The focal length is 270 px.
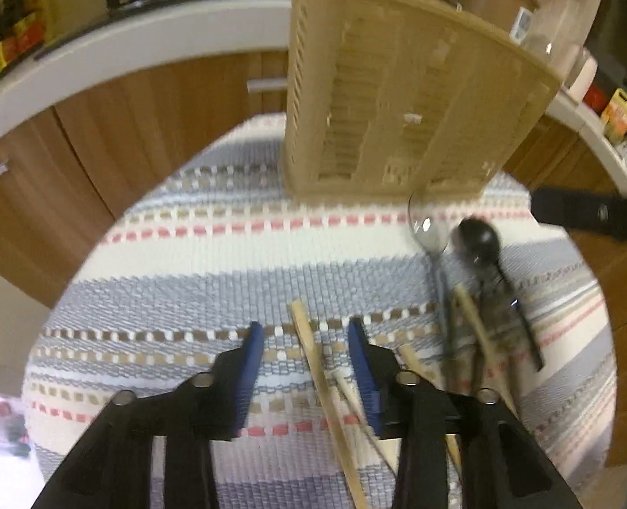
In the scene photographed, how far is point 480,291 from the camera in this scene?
17.5 cm

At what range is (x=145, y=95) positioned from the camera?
21.2 centimetres

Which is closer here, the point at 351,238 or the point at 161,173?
the point at 351,238

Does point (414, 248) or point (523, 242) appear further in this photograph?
point (523, 242)

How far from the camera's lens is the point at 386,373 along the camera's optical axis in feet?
0.275

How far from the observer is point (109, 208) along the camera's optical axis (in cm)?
32.6

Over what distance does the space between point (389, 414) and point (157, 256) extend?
0.528 ft

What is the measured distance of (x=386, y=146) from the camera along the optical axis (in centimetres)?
15.1

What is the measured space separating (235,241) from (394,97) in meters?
0.129

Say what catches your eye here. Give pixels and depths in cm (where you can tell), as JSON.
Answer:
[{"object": "clear spoon", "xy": [428, 229]}, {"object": "wooden chopsticks", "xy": [322, 379], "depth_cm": 13.6}]

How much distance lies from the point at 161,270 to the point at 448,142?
20.3 cm

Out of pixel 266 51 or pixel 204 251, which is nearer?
pixel 204 251

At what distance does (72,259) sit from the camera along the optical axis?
1.214 feet

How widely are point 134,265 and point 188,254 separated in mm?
40

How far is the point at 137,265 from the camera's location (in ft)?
0.502

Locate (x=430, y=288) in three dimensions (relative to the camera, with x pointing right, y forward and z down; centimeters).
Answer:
(7.9, 17.2, 2.3)

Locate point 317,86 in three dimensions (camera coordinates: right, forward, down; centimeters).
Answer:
(0.3, 11.3, -8.1)

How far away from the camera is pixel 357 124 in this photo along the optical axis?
5.34 inches
